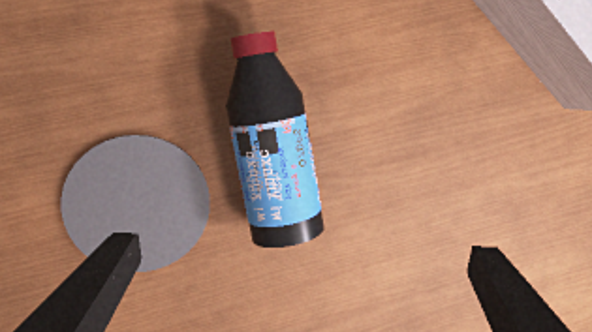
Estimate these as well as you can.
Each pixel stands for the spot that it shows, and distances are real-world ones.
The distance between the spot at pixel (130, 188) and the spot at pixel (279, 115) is 0.12 m.
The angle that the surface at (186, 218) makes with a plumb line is 90°.
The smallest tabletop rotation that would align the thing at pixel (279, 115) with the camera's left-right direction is 80°.
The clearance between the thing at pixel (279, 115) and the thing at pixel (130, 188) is 0.03 m.
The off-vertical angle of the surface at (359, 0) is 90°.
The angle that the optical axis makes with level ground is 74°.
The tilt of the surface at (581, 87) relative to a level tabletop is 90°.
